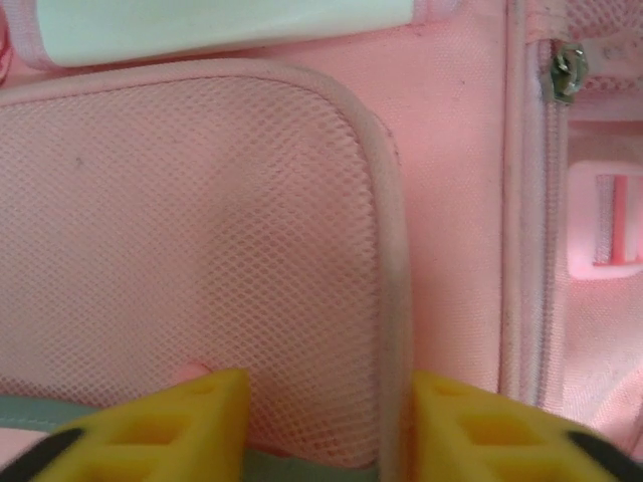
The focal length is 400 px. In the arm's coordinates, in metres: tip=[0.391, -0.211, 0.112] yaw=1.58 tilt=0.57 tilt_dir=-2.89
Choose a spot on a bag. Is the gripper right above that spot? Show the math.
Bag: pixel (518, 183)
Spot straight below the gripper: (325, 388)
Offset right in the image: about 0.047 m
Offset up in the image: about 0.050 m
Image right, in the arm's axes = (cos(yaw), sin(yaw)) = (cos(1.58), sin(1.58)) = (-0.009, 1.000)
Image up, in the arm's axes = (-sin(yaw), cos(yaw)) = (-1.000, -0.009)
Move = offset right * image right + offset up * image up = 0.047 * (-0.009, 1.000) + 0.050 * (-1.000, -0.009) = (-0.050, 0.047) m
Goal = tip + move = (0.391, -0.211) + (-0.050, 0.047) = (0.341, -0.164) m
Distance to move = sqrt((-0.050)^2 + 0.047^2) = 0.069 m
Lined up (within 0.02 m)? 0.069 >= 0.02, so no
